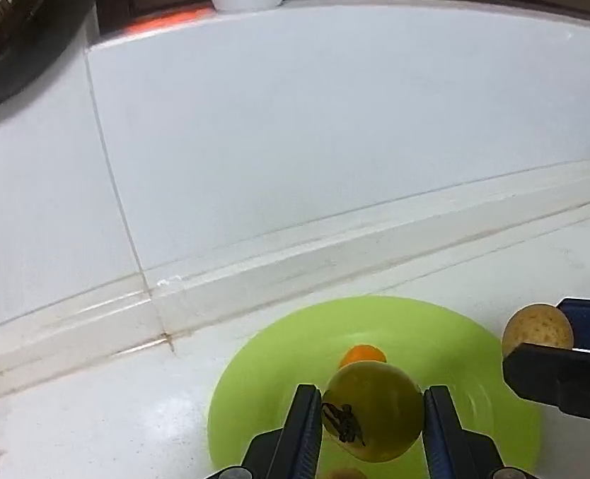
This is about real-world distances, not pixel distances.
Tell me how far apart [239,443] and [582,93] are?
0.512 metres

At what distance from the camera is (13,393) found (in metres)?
0.317

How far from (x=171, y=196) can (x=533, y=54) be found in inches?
14.57

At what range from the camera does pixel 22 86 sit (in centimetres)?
23.5

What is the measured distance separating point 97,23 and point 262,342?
0.285 meters

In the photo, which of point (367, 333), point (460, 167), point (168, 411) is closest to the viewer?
point (168, 411)

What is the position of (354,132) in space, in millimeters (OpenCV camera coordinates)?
(47, -89, 351)

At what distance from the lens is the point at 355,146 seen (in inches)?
14.11

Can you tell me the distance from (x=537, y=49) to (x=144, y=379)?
48.0 cm

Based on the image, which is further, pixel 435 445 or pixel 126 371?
pixel 126 371

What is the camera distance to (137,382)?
0.320 m

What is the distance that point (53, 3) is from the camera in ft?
0.665

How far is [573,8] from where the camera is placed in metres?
0.427

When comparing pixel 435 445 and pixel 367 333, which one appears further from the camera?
pixel 367 333

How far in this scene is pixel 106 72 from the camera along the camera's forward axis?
0.262 meters

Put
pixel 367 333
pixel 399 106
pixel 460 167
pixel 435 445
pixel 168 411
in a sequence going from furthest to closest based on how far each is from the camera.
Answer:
1. pixel 460 167
2. pixel 399 106
3. pixel 367 333
4. pixel 168 411
5. pixel 435 445

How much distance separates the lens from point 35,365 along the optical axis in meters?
0.320

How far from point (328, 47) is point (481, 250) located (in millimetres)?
257

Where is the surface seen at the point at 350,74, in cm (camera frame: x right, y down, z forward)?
(4.0, -13.1, 32.5)

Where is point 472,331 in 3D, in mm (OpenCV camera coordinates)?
(131, 68, 298)

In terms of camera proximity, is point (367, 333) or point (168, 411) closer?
point (168, 411)

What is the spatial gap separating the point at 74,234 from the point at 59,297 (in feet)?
0.194

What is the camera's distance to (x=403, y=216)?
40.3 centimetres
